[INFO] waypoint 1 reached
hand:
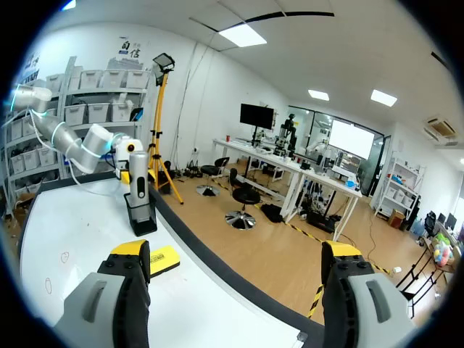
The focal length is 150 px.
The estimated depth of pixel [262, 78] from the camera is 12.2 feet.
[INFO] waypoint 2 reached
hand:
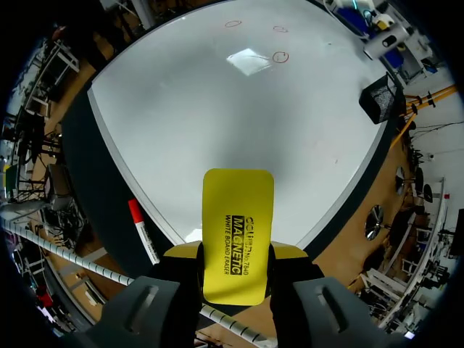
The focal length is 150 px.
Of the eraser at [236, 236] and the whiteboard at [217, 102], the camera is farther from the whiteboard.
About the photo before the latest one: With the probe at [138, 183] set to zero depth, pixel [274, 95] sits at 13.4 feet.
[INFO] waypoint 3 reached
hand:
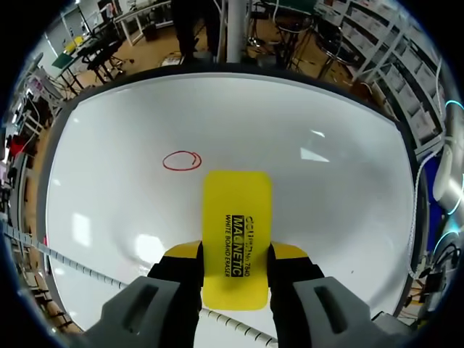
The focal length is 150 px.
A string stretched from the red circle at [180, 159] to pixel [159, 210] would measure 0.2 feet.
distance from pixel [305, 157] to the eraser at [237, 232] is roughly 0.4 feet
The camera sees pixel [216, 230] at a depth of 0.3 feet.
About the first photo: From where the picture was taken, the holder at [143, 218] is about 1.1 feet away.
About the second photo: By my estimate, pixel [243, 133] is 0.7 feet from the camera.
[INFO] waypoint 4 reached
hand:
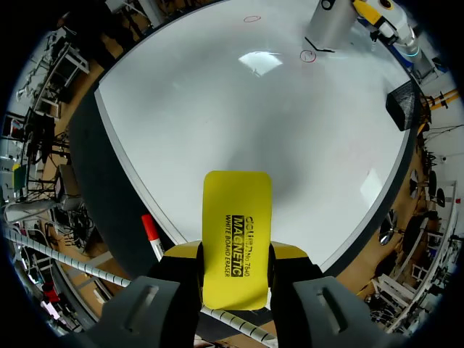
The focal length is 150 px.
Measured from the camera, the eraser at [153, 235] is 0.6 feet away.
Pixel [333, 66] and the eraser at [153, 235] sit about 1.3 feet from each other.
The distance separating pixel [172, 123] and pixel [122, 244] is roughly 0.7 feet.
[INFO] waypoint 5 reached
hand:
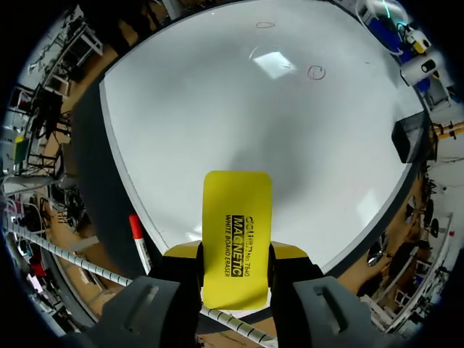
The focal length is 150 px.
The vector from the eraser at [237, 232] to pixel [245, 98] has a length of 0.6 feet.
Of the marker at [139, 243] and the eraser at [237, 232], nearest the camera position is the eraser.
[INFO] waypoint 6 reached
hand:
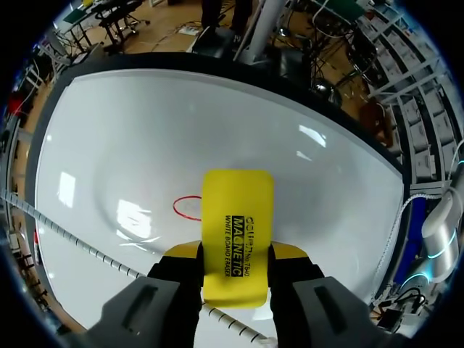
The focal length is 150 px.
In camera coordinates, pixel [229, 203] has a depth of 0.3 feet.
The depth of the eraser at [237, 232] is 0.3 feet.
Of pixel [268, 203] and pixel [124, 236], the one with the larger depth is pixel [124, 236].
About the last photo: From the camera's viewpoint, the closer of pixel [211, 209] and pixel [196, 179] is pixel [211, 209].
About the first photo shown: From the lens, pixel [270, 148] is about 7.0 feet away.
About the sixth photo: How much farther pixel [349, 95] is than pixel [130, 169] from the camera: 3.2 feet.
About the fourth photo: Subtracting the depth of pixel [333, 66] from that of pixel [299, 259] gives -0.4 feet.
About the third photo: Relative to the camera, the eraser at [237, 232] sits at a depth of 0.3 feet.
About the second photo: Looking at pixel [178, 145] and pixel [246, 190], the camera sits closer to pixel [246, 190].
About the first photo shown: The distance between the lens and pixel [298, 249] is 4.7 feet.
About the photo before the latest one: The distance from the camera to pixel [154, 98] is 0.6 feet.
